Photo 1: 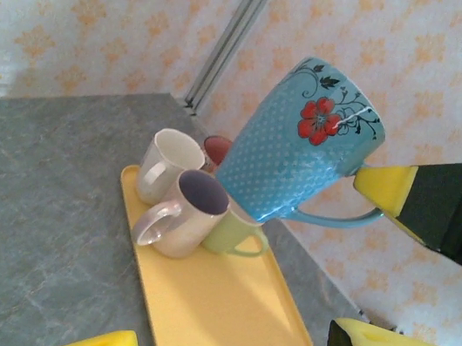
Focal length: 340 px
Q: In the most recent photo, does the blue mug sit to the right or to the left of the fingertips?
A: right
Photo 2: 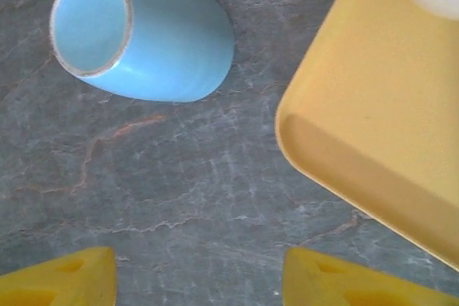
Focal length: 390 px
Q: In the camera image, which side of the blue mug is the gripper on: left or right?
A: right
